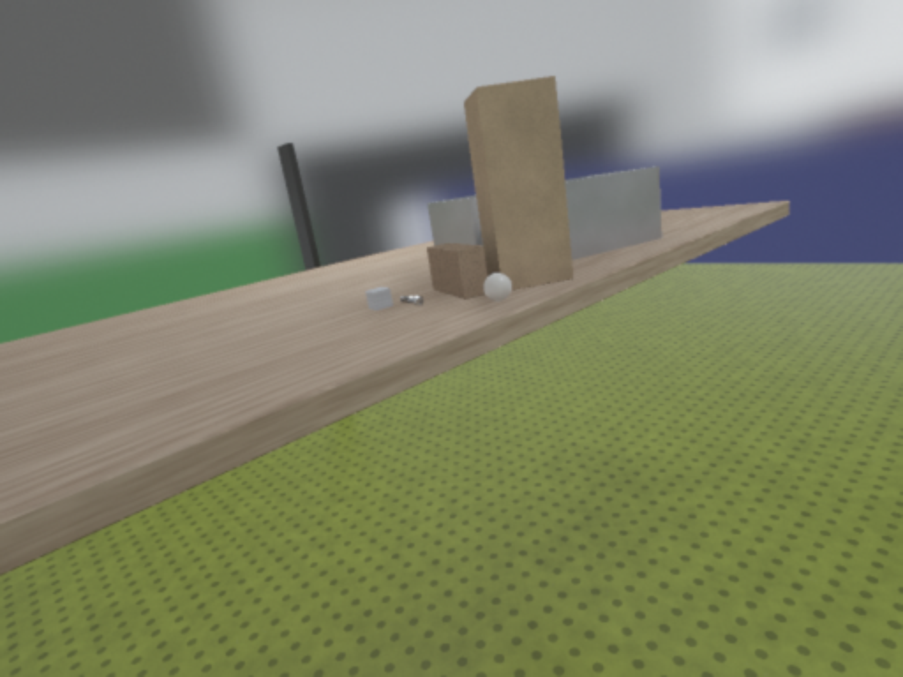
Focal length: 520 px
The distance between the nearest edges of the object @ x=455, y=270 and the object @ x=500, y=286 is 3.1cm.
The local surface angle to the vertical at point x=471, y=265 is 0 degrees.
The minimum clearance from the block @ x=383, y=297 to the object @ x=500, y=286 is 12.7cm.
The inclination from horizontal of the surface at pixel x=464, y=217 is 90 degrees.
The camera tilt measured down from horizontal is 16 degrees.
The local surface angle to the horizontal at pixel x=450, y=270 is 90 degrees.
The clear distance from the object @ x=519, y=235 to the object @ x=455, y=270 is 1.5cm.
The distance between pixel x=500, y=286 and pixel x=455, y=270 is 7.8cm.
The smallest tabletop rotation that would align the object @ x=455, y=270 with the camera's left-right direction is 67 degrees.
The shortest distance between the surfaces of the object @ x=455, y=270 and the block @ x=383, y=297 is 7.2cm.
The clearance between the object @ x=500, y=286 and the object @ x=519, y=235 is 3.0cm.
